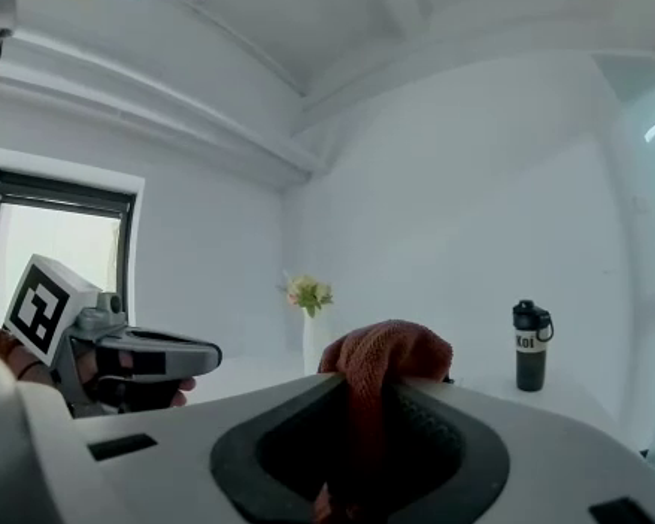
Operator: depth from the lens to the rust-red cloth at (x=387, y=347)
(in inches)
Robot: 3.8
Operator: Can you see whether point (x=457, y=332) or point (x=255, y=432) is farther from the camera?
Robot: point (x=457, y=332)
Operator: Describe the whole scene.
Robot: In a room with white walls and a window on the left, a reddish textured cloth is draped over the dark rim of the gripper in the foreground. Behind it are pale flowers in a white vase, and to the right stands a dark bottle with a light band reading "Koi". On the left, a hand is at a grey device with a black-and-white square marker.
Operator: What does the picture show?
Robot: A rust-red cloth hangs over a dark-rimmed gripper part in a white room, with a vase of flowers, a dark bottle and another hand-held device nearby.
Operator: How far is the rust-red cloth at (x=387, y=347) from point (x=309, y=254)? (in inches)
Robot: 62.2
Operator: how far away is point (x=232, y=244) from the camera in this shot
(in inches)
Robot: 59.7
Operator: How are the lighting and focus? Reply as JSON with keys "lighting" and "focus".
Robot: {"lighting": "bright and cool-toned", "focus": "slightly soft"}
